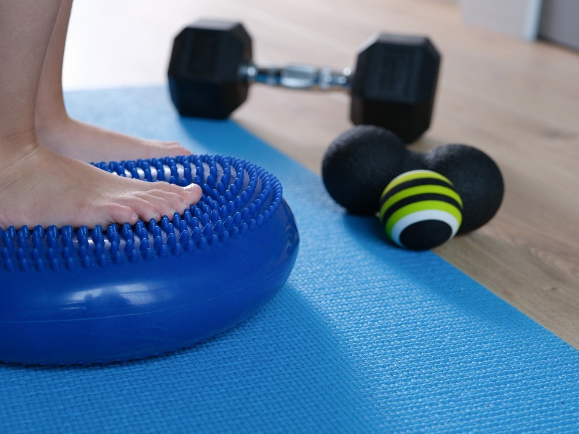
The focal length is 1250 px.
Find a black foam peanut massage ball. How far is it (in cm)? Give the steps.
Location: (389, 160)
Opposite edges: (321, 164), (498, 205)
Size in pixels = √((498 − 321)² + (205 − 164)²) = 182 px
Real size ≈ 16.3 cm
Depth = focal length × real size ÷ size in pixels = 1250 × 16.3 ÷ 182 = 112.0 cm
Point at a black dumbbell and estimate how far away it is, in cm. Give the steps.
Location: (369, 86)
Opposite edges: (170, 64), (432, 86)
Size in pixels = √((432 − 170)² + (86 − 64)²) = 263 px
Real size ≈ 29.8 cm
Depth = focal length × real size ÷ size in pixels = 1250 × 29.8 ÷ 263 = 141.6 cm
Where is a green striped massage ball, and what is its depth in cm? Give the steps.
Location: (420, 209)
Opposite edges: (380, 205), (462, 214)
Size in pixels = √((462 − 380)² + (214 − 205)²) = 82 px
Real size ≈ 7.2 cm
Depth = focal length × real size ÷ size in pixels = 1250 × 7.2 ÷ 82 = 109.8 cm
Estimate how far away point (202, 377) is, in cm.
93.9
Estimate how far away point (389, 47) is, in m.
1.366
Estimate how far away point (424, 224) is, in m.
1.076
